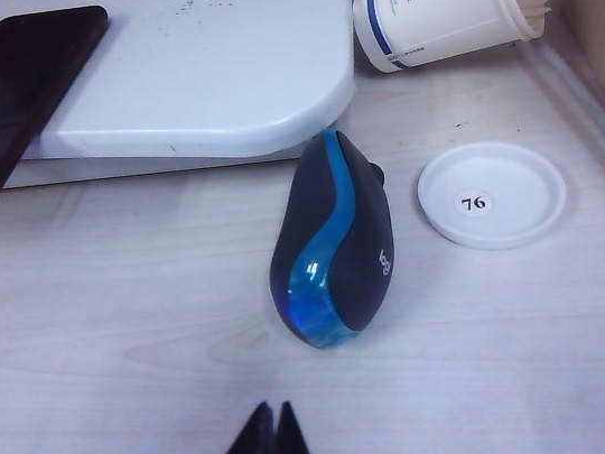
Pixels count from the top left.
Okay, how far behind the surface at (179,132) does the surface at (205,169) sit? [cm]
6.1
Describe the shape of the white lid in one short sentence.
The white lid is round and shallow with a raised rim.
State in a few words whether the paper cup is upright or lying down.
Lying on its side
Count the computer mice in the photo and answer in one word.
One
